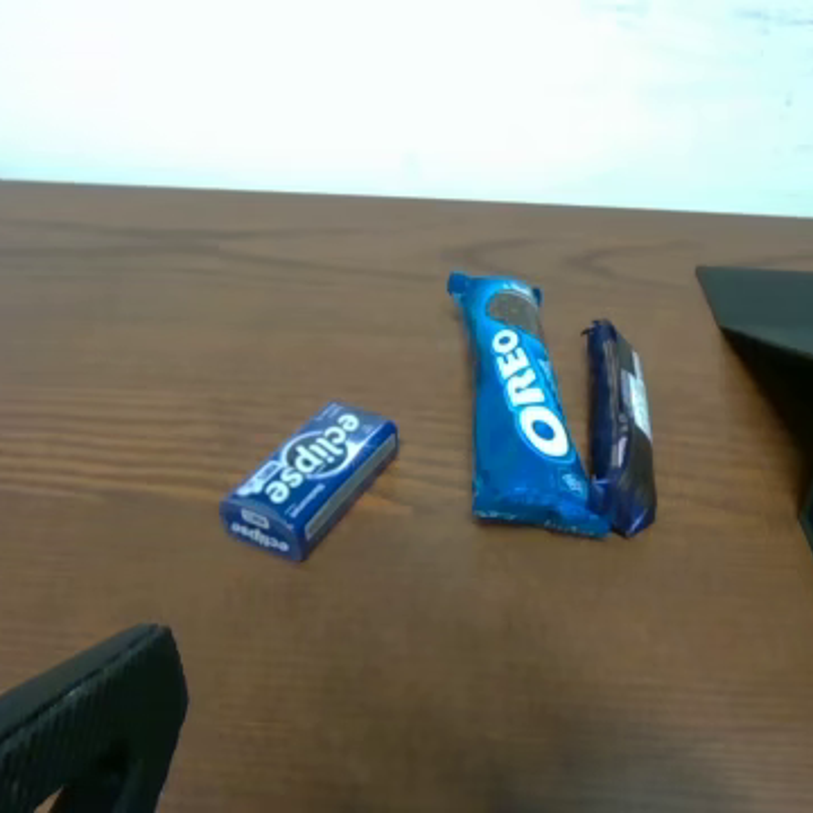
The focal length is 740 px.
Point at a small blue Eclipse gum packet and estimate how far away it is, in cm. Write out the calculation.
Position in the image: (290, 500)
Edges: (250, 543), (378, 415)
Span in pixels = sqrt((378 - 250)^2 + (543 - 415)^2) = 181 px
Physical span: about 7.9 cm
Depth = focal length * physical span / span in pixels = 740 * 7.9 / 181 = 32.3 cm
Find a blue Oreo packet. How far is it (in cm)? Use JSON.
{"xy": [531, 484], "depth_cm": 30.0}
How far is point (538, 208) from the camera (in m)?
0.594
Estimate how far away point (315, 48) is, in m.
0.560
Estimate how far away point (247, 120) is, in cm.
58.8
